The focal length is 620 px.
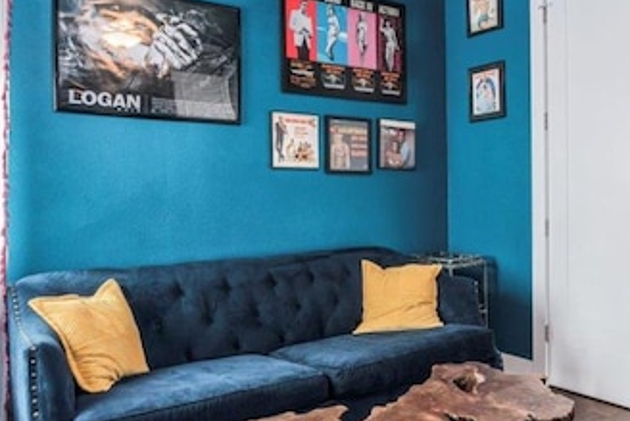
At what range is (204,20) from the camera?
330cm

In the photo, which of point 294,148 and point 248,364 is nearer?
point 248,364

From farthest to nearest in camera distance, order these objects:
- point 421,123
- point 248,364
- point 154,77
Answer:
1. point 421,123
2. point 154,77
3. point 248,364

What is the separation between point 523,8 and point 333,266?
1.97 meters

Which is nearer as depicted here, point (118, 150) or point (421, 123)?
point (118, 150)

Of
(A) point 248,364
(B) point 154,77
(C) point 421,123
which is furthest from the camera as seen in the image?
(C) point 421,123

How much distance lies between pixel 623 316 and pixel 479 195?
3.97 feet

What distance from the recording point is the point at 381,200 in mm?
3966

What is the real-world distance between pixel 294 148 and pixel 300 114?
207 millimetres

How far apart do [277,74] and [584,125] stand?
1764mm

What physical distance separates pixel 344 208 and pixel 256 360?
1.34 m

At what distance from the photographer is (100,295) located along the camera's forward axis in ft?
8.69

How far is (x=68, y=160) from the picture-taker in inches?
116

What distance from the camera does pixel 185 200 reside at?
327cm

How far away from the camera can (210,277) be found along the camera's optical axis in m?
3.08

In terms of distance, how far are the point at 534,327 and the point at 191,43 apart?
2.58 metres

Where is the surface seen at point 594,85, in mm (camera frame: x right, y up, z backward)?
(1550, 691, -3290)

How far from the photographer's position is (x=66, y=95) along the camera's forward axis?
2938mm

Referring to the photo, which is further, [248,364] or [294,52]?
[294,52]

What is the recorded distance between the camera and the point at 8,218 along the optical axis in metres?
2.80

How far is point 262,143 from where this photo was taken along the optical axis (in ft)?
11.5

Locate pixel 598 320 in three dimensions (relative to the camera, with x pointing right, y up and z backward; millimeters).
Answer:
(1591, -613, -3342)

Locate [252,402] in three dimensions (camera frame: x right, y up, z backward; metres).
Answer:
(-0.23, -0.72, -2.36)
